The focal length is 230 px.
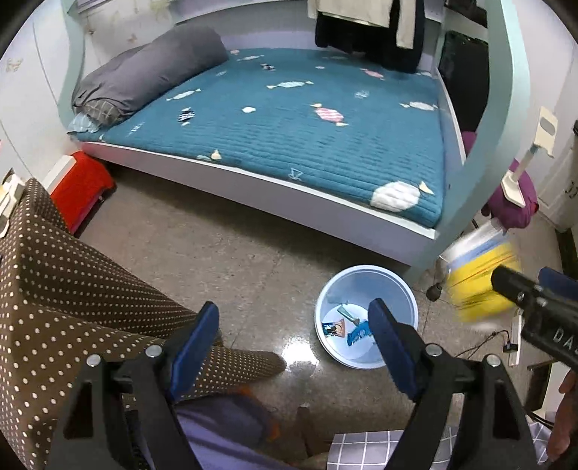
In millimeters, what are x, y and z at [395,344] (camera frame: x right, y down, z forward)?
(43, 44, 79)

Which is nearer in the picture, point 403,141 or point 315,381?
point 403,141

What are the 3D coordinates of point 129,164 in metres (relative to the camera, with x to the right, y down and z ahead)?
(-0.695, -0.314, 0.795)

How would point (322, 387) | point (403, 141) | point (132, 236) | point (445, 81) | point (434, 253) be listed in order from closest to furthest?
point (434, 253) → point (403, 141) → point (322, 387) → point (445, 81) → point (132, 236)

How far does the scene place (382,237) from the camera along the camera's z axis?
1.582ft

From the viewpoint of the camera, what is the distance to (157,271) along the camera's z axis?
2.772 ft

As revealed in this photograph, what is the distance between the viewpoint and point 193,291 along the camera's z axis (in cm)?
79.6

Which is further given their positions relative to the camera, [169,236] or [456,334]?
[169,236]

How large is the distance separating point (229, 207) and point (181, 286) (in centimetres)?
39.8

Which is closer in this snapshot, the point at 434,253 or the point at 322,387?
the point at 434,253

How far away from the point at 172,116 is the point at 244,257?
2.058 feet

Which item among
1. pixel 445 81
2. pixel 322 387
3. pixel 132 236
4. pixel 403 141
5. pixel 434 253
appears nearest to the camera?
pixel 434 253

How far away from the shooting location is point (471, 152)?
0.952ft

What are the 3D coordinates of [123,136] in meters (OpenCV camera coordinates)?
(-0.687, -0.414, 0.709)

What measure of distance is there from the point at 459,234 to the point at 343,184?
0.254 m

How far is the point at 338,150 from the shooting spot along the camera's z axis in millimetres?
500

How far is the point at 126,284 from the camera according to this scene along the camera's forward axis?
27.6 centimetres

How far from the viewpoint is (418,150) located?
0.488m

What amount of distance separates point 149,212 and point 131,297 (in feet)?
2.990

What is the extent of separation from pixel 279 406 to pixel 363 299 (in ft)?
1.442

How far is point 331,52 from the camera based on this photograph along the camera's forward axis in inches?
41.80

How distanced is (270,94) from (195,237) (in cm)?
64.0

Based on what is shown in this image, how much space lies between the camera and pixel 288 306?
75.2 cm
